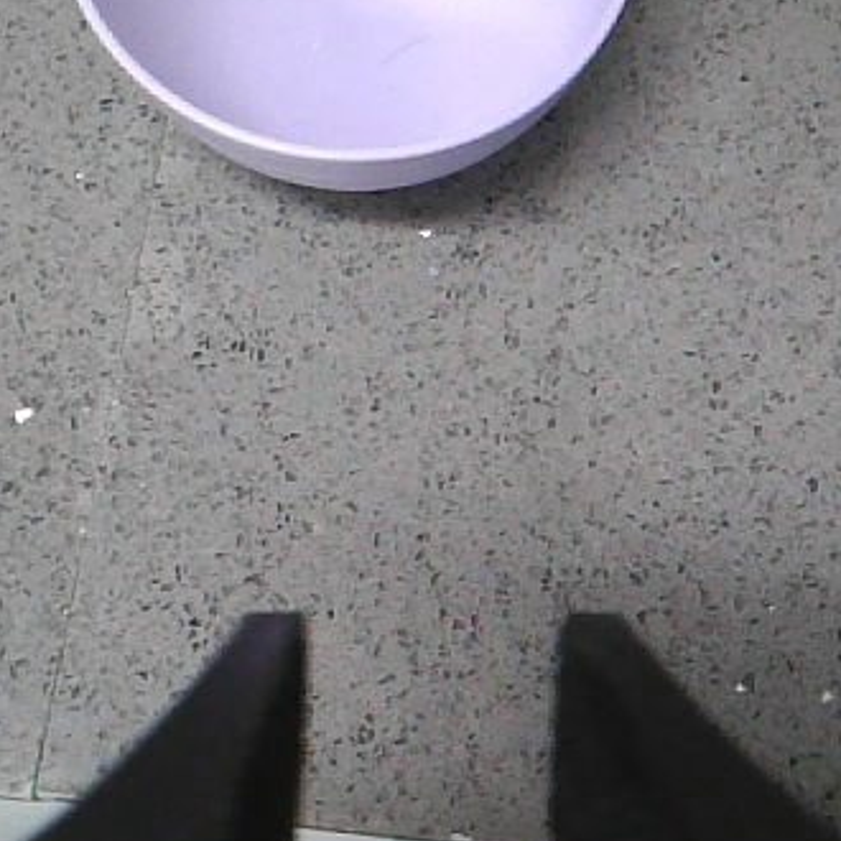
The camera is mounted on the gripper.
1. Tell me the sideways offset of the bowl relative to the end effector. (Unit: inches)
left by 0.7
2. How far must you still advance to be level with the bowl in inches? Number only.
10.0
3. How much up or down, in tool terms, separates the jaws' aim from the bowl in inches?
up by 1.8
